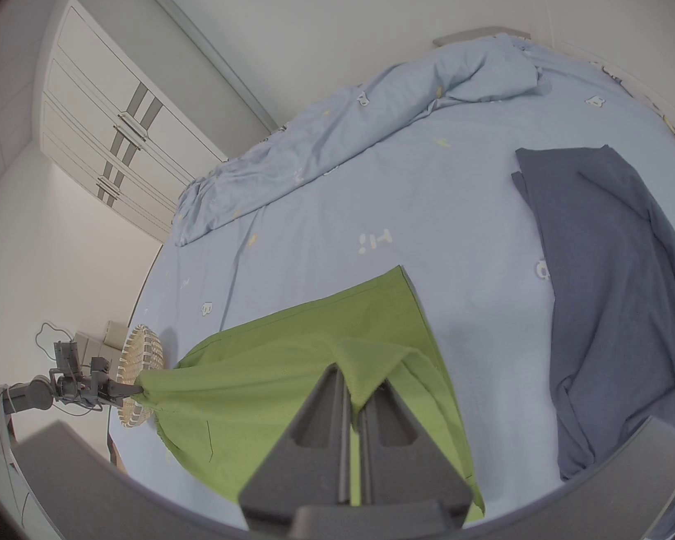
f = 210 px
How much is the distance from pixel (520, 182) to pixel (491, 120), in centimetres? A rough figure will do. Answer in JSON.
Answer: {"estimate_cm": 18}
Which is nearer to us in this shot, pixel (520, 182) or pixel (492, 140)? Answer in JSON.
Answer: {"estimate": "pixel (520, 182)"}
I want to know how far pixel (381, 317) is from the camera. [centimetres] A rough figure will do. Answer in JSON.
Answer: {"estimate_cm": 23}
